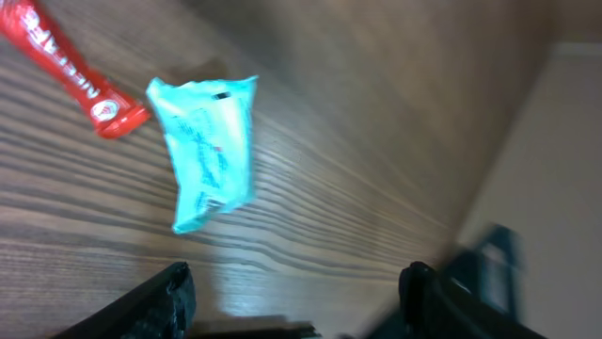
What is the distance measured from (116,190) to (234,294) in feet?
0.56

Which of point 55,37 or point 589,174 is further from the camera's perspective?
point 589,174

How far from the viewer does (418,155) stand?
18.65 inches

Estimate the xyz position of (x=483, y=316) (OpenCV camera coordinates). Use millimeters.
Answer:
(38, 30, 62)

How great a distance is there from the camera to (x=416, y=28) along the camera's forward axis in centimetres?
37.2

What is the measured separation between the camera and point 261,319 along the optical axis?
0.37m

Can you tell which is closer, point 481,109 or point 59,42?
point 59,42

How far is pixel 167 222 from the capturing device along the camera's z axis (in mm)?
252

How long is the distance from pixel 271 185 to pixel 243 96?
115 millimetres

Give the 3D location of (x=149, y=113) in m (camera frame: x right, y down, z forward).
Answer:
(-0.108, -0.040, 0.215)

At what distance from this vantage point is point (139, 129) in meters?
0.21

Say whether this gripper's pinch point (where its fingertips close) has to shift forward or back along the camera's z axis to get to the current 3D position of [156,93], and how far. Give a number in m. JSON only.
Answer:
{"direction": "forward", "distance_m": 0.089}

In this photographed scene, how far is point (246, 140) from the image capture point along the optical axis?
22.5 cm

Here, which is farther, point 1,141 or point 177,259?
point 177,259

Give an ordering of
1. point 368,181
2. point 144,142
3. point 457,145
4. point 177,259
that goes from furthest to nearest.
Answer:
point 457,145 → point 368,181 → point 177,259 → point 144,142

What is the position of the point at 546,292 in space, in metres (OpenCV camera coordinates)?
(0.477, 0.239, 0.591)

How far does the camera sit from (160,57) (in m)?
0.21

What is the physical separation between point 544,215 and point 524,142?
17.1 cm

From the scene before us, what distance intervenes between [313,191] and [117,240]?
0.20 metres

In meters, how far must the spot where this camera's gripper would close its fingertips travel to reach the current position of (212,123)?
0.14

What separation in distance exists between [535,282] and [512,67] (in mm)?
432

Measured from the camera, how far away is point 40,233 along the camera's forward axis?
0.650ft

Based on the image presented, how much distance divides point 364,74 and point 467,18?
0.23m

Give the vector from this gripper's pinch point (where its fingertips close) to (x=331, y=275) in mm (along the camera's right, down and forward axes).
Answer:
(42, 114, 335)

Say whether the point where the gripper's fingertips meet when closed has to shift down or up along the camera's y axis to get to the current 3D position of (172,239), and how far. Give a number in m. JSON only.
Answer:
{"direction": "down", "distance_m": 0.025}

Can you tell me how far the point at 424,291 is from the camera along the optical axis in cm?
8.7

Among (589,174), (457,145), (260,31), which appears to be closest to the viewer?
(260,31)
